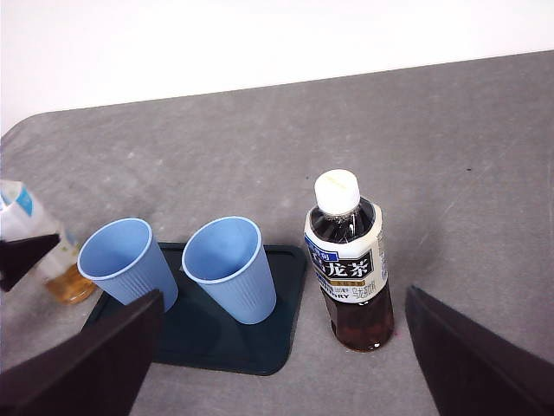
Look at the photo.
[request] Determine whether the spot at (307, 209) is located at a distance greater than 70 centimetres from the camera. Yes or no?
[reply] No
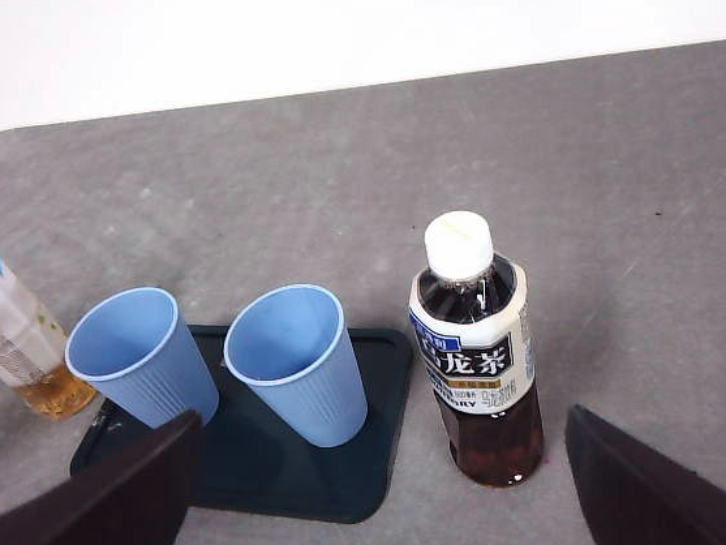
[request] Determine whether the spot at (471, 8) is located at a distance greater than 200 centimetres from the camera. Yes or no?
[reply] No
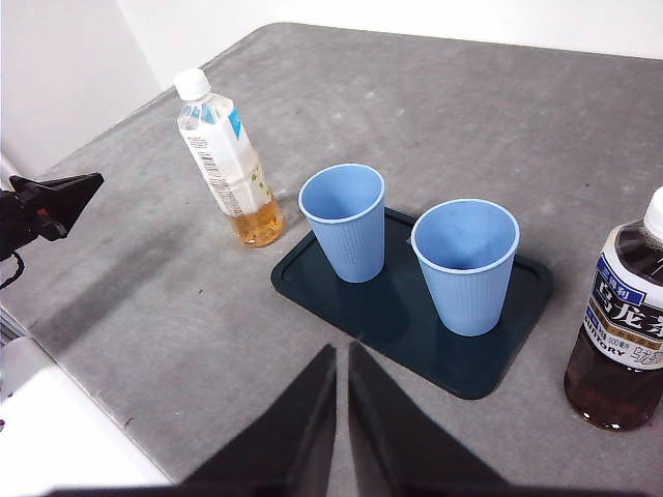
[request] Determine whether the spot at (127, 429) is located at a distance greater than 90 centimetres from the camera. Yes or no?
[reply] No
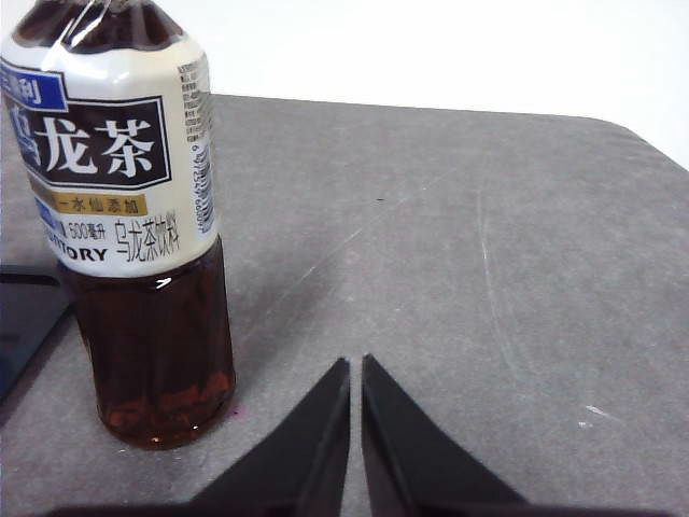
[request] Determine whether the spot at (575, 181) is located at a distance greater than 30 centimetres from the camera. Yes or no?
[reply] Yes
